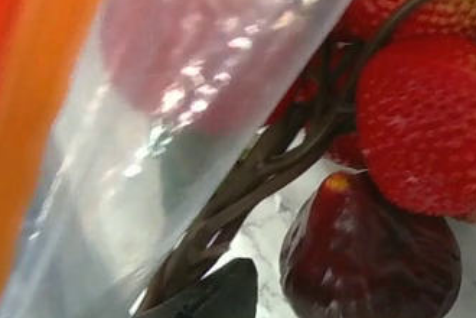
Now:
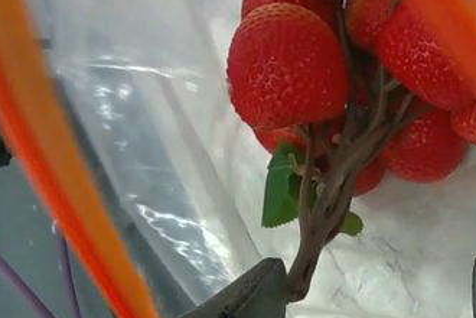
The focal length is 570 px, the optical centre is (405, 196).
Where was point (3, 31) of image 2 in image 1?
moved
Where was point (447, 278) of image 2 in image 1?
hidden
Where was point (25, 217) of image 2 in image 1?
out of view
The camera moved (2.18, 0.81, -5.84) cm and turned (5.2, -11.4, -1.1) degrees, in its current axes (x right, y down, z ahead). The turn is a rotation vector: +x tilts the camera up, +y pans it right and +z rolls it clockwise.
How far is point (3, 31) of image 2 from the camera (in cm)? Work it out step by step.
Match in image 1: it moved, so can't triangulate
Depth ≈ 11.3 cm
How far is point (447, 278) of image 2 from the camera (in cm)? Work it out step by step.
Match in image 1: hidden, so can't triangulate
Depth ≈ 23.9 cm
